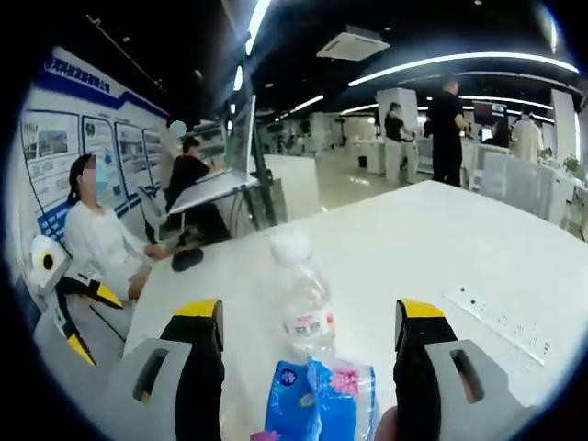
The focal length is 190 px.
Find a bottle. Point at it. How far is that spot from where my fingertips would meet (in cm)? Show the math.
Where the fingertips would meet: pixel (321, 293), depth ≈ 12.8 cm
Bottle: pixel (303, 299), depth ≈ 15.3 cm
Ahead = object depth - fingertip depth = 15.3 - 12.8 = 2.5 cm
Right of the fingertips ≈ -1.3 cm
Down from the fingertips ≈ 1.6 cm
Distance = √(ahead² + right² + down²) = √(2.5² + (-1.3)² + 1.6²) = 3.2 cm
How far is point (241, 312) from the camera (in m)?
0.287
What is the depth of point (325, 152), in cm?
491.5
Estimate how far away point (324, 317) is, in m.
0.165
